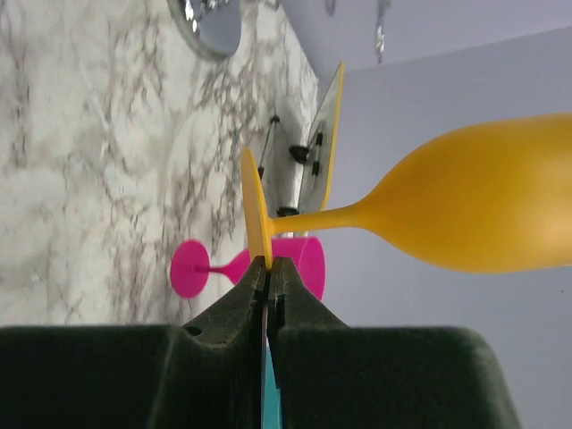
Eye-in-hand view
Prompt: Could you work out the distance between the surface at (59, 116) and the surface at (106, 188)? (in m)
Response: 0.073 meters

Prompt: The surface at (106, 188) or the surface at (179, 21): which one is nearer the camera?
Response: The surface at (106, 188)

Prompt: Measure how much further back the surface at (287, 194) is relative to the surface at (530, 239). (in m)
Response: 0.578 meters

Prompt: which is deeper the surface at (20, 229) or the surface at (370, 265)
Response: The surface at (370, 265)

Prompt: Estimate how far from the lens the surface at (59, 116) is. (in m)
Response: 0.294 meters

Prompt: Please compute the straight-line distance between the surface at (370, 265) and the surface at (287, 194). (in m)
Response: 0.241 meters

Prompt: Could you tell me how far apart the surface at (530, 239) and the surface at (20, 229) really are? (in m)
Response: 0.330 meters

